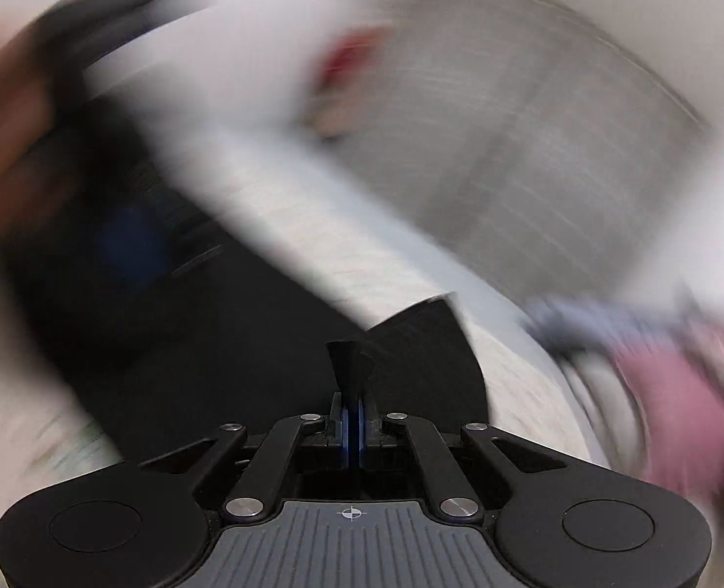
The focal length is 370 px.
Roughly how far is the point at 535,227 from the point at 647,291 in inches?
32.95

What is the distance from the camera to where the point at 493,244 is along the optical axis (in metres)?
2.27

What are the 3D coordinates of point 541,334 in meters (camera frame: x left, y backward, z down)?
(-0.527, -1.001, 0.114)

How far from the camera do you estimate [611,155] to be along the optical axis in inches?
75.29

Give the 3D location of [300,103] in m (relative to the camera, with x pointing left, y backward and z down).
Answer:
(0.420, -2.313, -1.327)

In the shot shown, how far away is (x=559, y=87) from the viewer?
6.423ft

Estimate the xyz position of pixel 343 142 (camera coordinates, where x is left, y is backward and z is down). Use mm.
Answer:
(126, -2484, -1072)

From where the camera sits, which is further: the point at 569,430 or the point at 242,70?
the point at 242,70

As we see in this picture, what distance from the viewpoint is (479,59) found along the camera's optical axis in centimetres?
210.4

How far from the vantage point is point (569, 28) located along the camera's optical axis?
72.31 inches

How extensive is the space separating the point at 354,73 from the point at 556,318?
2.10 meters

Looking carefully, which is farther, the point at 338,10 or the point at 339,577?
the point at 338,10

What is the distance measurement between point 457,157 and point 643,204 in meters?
1.31

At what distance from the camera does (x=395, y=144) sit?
7.793 ft

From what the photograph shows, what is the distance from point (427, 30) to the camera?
2166 mm

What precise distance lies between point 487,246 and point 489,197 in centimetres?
32.0

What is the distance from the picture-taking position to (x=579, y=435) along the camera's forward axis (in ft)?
1.57

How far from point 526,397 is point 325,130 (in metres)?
2.36

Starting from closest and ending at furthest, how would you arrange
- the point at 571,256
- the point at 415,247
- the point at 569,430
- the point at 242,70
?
the point at 569,430
the point at 415,247
the point at 242,70
the point at 571,256

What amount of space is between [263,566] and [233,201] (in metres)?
0.47

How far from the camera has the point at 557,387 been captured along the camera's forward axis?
0.66 m

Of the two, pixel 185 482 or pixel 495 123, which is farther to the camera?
pixel 495 123

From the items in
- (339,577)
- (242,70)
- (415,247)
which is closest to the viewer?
(339,577)
